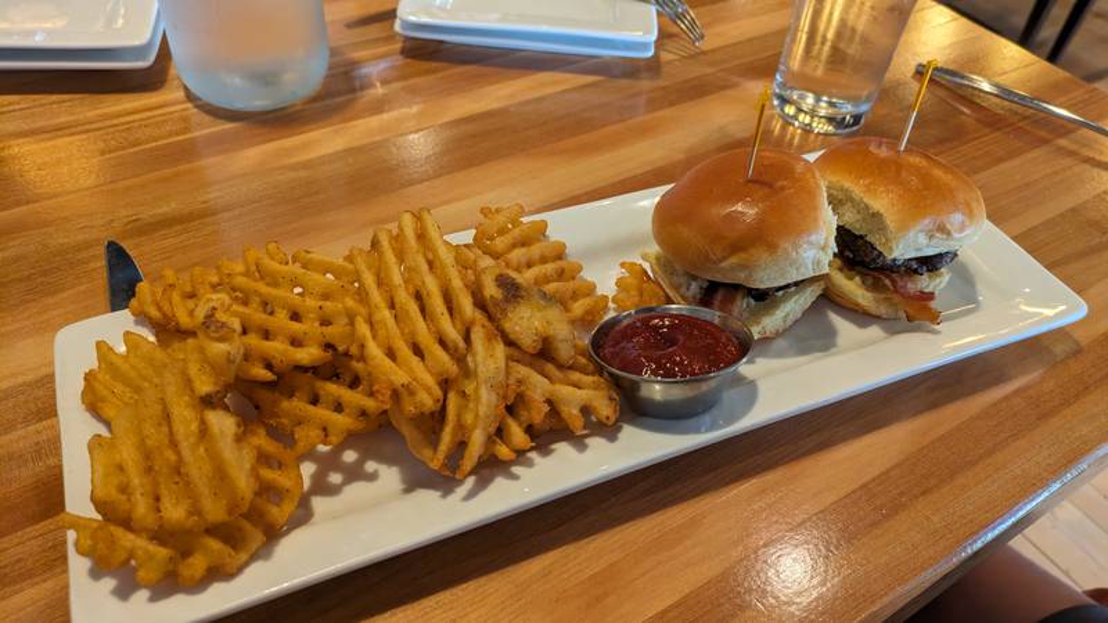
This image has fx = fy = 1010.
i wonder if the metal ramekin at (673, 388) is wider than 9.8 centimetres no
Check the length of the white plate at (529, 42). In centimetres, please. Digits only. 15.8
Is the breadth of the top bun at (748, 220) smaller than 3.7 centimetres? no
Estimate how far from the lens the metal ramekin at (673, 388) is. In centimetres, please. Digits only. 37.0
